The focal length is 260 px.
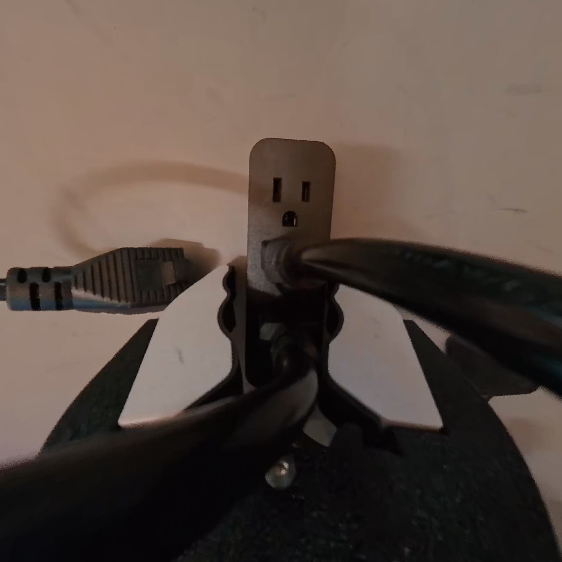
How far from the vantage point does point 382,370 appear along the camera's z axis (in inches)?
2.84

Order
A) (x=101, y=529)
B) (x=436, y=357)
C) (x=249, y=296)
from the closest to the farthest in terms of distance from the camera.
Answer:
(x=101, y=529) → (x=436, y=357) → (x=249, y=296)

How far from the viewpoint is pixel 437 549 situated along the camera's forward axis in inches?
1.51

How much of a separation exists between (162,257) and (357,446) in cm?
10.6

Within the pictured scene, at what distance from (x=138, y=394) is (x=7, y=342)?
0.140 m

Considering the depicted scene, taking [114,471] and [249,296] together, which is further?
[249,296]

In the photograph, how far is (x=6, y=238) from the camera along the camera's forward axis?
5.38 inches

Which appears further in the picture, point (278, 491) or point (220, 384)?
point (220, 384)

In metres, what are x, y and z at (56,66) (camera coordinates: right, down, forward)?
(-0.105, -0.099, 0.127)

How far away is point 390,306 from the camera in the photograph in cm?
9.8

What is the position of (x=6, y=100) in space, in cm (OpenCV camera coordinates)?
(-12.9, -8.4, 12.8)

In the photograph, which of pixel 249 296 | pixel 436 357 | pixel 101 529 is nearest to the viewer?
pixel 101 529

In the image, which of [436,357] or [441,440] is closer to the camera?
[441,440]

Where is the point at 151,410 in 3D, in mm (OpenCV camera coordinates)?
(-31, 31, 62)

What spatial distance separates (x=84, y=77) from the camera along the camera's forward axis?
5.06 inches

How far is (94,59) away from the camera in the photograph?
128 mm

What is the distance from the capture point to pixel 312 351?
109mm

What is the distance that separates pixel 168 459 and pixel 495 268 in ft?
0.179

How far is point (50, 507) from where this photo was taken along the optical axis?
3.1 cm

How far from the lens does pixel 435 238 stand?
5.92 inches

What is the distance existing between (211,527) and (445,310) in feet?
0.162

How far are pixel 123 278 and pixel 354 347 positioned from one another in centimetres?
9.6

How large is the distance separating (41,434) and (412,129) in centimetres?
27.3
